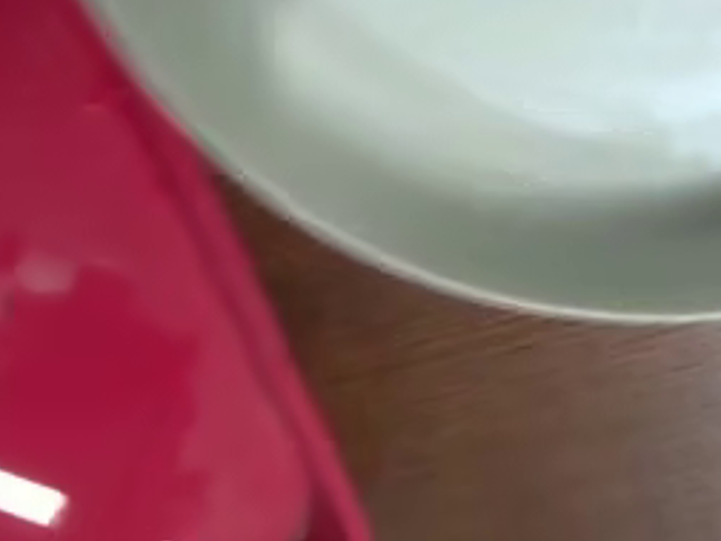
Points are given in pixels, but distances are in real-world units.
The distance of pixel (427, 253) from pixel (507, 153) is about 24 mm.
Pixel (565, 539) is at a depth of 228 mm.
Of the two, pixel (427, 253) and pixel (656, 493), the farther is pixel (656, 493).
